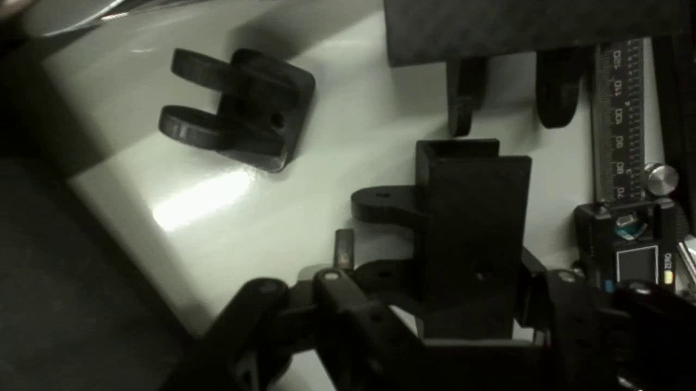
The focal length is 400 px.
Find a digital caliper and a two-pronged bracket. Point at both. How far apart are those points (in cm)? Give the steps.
Digital caliper: at (619, 168), depth ≈ 15.0 cm
Two-pronged bracket: at (261, 106), depth ≈ 14.3 cm
Gap across the image ≈ 13.5 cm
Depth gap = 15.0 − 14.3 = 0.7 cm
Total distance = √(gap across the image² + depth gap²) = √(13.5² + 0.7²) = 13.5 cm
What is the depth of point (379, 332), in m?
0.09
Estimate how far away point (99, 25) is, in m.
0.15
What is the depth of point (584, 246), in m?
0.16
